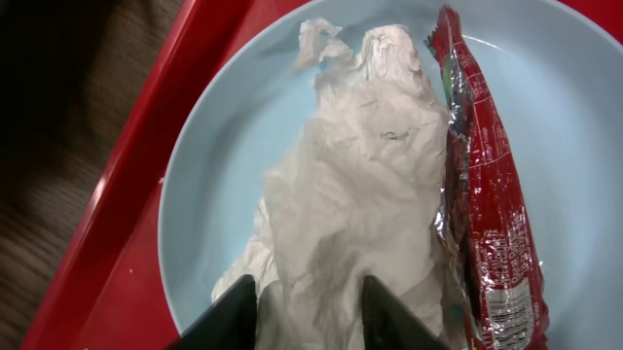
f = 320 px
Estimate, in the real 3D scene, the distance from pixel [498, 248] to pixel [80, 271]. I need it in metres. 0.161
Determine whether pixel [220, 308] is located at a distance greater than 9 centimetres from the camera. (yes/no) no
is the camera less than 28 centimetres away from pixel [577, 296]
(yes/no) yes
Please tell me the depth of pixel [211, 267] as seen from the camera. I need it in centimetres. 13.0
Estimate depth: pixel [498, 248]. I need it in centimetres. 10.2
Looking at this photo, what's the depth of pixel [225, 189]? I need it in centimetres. 12.7
